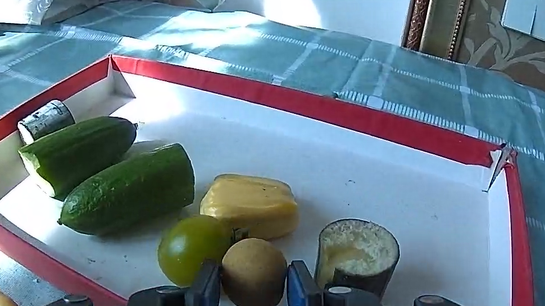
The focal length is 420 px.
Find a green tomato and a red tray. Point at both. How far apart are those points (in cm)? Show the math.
Green tomato: pixel (192, 247), depth ≈ 17.4 cm
Red tray: pixel (521, 234), depth ≈ 18.3 cm
Difference across the image ≈ 16.4 cm
Depth difference = 18.3 - 17.4 = 0.9 cm
Distance = √(difference across the image² + depth difference²) = √(16.4² + 0.9²) = 16.4 cm
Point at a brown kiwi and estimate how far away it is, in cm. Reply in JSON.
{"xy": [254, 275], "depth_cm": 13.2}
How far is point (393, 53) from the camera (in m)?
0.479
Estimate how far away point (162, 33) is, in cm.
46.6
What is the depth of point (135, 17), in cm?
51.8
